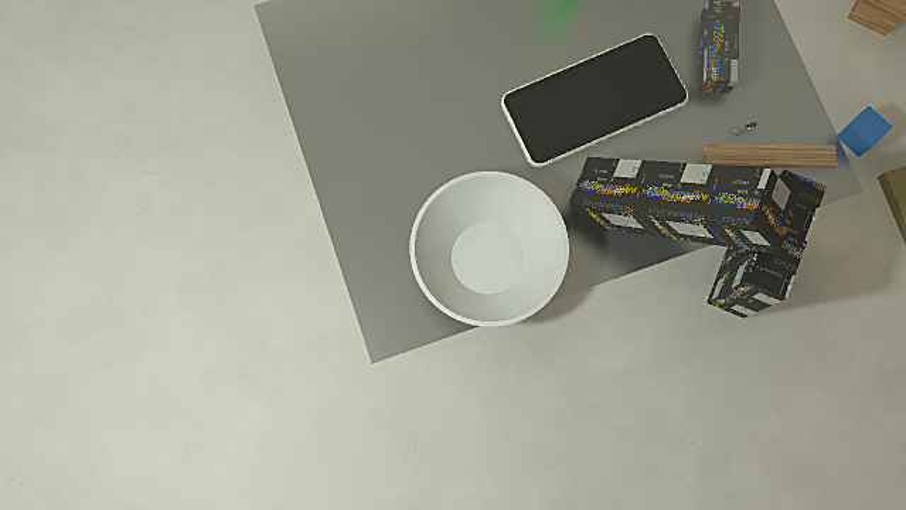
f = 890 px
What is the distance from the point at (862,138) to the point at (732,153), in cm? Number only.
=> 10.5
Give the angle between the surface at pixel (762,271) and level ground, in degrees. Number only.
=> 0
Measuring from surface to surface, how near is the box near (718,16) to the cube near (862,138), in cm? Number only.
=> 9.8
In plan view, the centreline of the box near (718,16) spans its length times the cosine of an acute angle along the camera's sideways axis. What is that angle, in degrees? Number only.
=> 85
